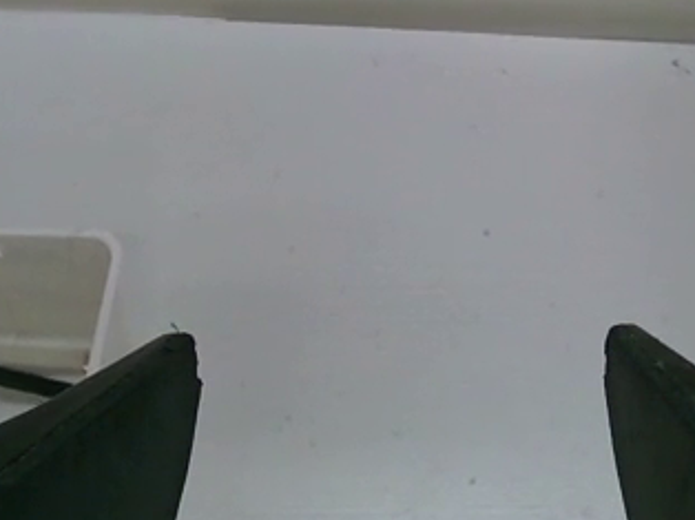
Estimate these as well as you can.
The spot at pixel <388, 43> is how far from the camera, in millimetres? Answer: 608 millimetres
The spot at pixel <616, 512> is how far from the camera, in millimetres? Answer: 443 millimetres
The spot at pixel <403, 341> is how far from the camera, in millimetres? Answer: 490 millimetres
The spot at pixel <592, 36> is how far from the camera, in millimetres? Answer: 631 millimetres
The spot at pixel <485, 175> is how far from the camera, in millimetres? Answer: 552 millimetres
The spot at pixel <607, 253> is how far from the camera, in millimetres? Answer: 525 millimetres
